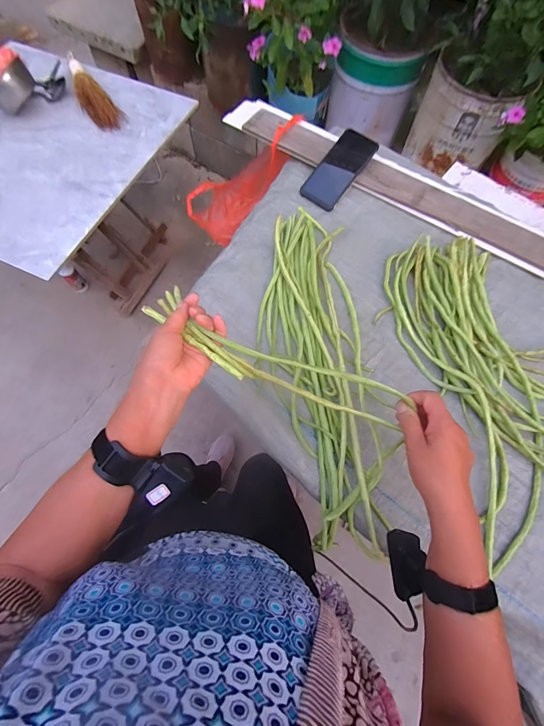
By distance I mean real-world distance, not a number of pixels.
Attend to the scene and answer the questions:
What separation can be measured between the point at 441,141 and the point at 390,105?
0.212 meters

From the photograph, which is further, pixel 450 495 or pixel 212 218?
pixel 212 218

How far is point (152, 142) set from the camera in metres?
1.036

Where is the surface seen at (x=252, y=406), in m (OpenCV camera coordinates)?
(-0.031, 0.068, 0.513)

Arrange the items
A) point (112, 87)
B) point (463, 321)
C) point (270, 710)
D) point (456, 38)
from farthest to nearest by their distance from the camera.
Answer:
point (112, 87) → point (456, 38) → point (463, 321) → point (270, 710)

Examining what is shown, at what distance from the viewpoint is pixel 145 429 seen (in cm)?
33.9

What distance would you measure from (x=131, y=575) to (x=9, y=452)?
3.970ft

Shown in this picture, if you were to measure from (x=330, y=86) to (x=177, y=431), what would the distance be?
4.359 ft

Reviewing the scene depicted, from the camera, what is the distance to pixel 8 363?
1.300 metres

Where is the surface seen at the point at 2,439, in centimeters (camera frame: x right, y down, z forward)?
(-95.9, 27.3, 116.7)

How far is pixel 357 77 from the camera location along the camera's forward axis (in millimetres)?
1021

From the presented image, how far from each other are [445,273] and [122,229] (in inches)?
53.77

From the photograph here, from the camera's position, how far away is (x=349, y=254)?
24.67 inches

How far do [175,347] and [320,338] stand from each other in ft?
0.858

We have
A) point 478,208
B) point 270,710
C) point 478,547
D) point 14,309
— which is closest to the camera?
point 270,710

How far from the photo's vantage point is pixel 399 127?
1.166 meters

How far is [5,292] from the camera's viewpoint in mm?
1368

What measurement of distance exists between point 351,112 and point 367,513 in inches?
48.44

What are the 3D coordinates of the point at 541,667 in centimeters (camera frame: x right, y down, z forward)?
(36.1, 40.7, 43.9)

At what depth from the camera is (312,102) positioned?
1.163m

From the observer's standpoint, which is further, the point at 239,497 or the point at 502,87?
the point at 502,87

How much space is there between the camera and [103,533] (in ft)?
1.061

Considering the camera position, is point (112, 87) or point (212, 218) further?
point (112, 87)
